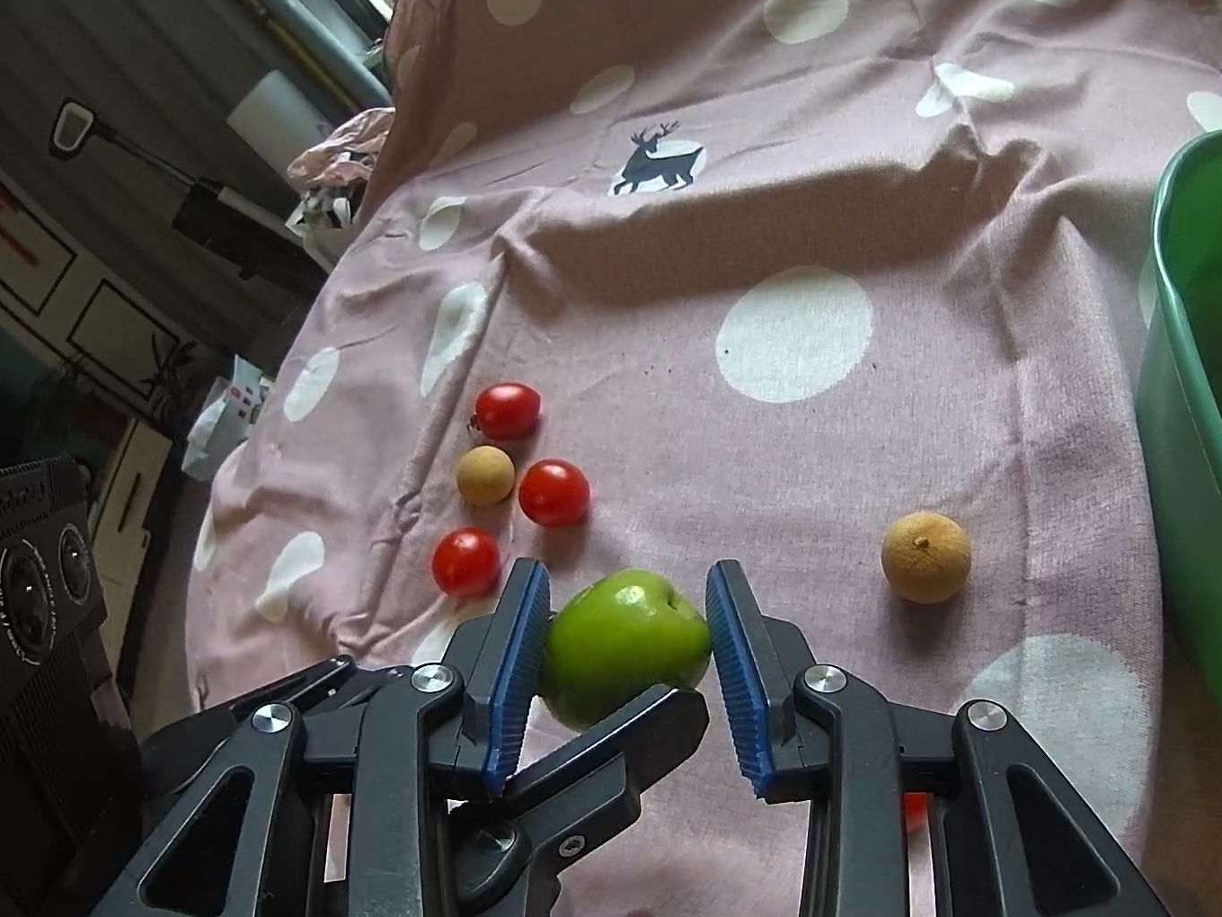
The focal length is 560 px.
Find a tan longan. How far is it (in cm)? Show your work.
Location: (483, 476)
Edge pixels: (475, 447), (495, 506)
Apparent size = sqrt((495 - 475)^2 + (506 - 447)^2) = 62 px
Actual size: about 2.8 cm
Depth = focal length * actual size / apparent size = 560 * 2.8 / 62 = 25.3 cm
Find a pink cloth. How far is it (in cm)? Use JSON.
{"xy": [794, 195], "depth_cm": 22.2}
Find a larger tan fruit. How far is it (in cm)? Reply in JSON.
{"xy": [926, 556], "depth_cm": 13.1}
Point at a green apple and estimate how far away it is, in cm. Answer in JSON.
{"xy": [624, 639], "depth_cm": 10.0}
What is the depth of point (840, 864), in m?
0.044
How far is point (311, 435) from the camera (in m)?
0.366
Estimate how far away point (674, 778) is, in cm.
15.2
